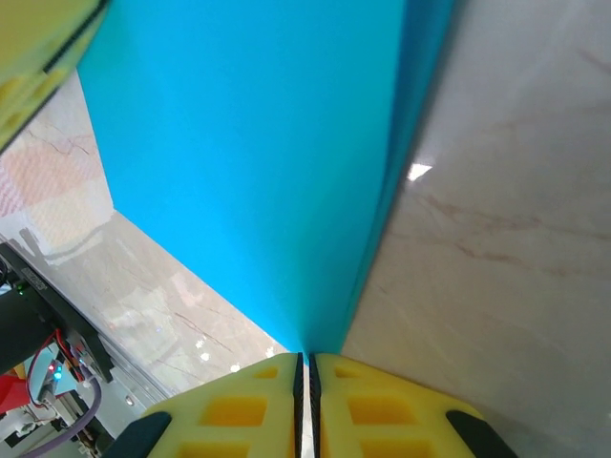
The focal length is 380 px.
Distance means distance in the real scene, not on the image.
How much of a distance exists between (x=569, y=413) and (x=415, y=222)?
0.118ft

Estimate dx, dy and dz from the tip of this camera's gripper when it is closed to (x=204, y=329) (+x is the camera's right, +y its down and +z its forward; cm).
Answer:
(-3.6, 0.1, 4.2)

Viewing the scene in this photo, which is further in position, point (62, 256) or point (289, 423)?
point (62, 256)

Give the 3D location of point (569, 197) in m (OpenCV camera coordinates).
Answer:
(0.030, -0.004, 0.041)

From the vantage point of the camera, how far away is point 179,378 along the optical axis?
0.630 feet

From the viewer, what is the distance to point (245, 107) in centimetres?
6.6

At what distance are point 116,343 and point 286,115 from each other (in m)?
0.26

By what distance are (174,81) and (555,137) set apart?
67 mm

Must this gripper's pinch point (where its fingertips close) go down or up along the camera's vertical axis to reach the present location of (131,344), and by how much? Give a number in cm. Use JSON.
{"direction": "down", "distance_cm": 3.5}

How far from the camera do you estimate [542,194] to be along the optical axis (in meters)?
0.04

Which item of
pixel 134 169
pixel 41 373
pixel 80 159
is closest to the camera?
pixel 134 169

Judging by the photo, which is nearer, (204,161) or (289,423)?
(289,423)

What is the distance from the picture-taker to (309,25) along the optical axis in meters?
0.05

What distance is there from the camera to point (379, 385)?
0.07 m

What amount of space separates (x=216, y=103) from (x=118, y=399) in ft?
1.28

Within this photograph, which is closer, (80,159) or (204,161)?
(204,161)

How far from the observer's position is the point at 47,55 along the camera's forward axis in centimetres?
6.8

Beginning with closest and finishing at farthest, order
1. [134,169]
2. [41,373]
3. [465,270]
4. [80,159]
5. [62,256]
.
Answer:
1. [465,270]
2. [134,169]
3. [80,159]
4. [62,256]
5. [41,373]

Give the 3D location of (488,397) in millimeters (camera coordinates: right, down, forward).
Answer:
(32, 29, 63)

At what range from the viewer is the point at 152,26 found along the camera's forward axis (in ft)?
0.23

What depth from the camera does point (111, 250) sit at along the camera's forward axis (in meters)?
0.16

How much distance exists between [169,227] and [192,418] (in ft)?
0.20

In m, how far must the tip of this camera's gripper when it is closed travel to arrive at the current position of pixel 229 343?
0.04

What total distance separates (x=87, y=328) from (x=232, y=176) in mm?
281

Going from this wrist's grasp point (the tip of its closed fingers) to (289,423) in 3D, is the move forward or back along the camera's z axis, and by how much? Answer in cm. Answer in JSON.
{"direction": "back", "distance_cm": 3.2}

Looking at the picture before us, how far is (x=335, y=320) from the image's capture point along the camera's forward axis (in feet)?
0.26

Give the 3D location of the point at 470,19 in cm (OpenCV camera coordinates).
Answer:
(1.8, -2.2, 3.9)
